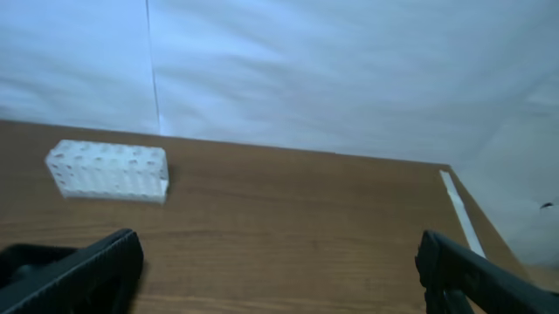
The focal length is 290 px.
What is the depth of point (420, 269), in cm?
9.5
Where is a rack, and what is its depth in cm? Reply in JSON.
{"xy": [108, 171], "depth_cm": 49.2}
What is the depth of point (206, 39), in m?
0.558
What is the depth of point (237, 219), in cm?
54.1
